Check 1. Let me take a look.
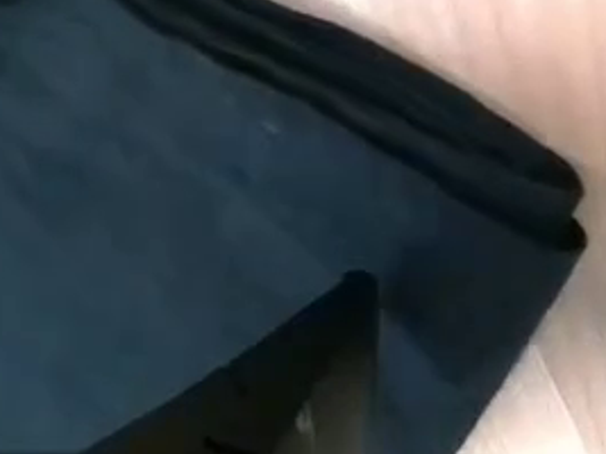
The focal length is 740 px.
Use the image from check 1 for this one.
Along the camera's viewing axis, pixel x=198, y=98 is 13.1 centimetres out.
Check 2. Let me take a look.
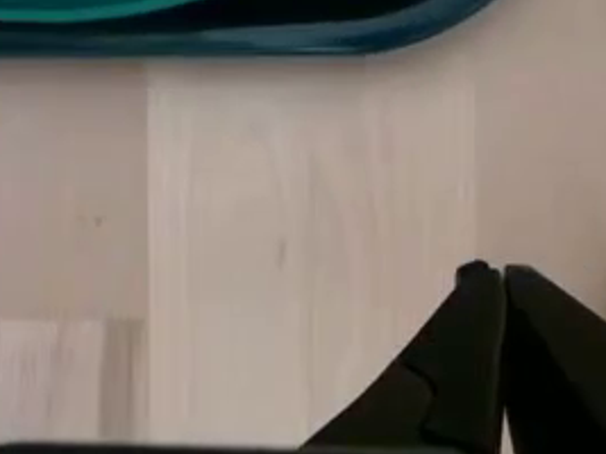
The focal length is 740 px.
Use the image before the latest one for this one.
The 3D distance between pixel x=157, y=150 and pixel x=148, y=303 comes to 3.1 centimetres.
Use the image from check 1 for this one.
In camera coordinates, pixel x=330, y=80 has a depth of 12.1 centimetres.
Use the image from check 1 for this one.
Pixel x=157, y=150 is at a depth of 13.9 centimetres.
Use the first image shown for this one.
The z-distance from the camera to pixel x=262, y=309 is 13.7 centimetres.
